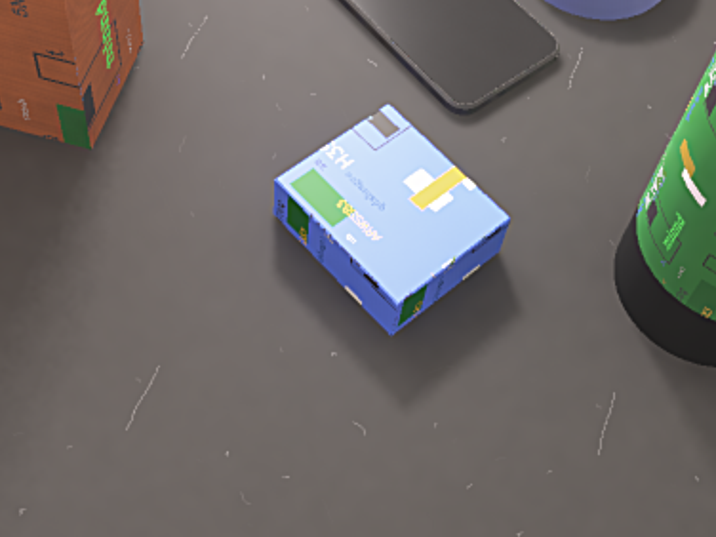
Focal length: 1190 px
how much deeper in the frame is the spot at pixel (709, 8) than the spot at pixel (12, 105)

0.094 m

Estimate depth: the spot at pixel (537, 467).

0.507 m

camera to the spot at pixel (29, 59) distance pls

0.519 m

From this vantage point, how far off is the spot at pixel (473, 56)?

0.606 m

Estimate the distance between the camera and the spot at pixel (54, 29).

0.496 m

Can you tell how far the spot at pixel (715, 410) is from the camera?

0.526 m

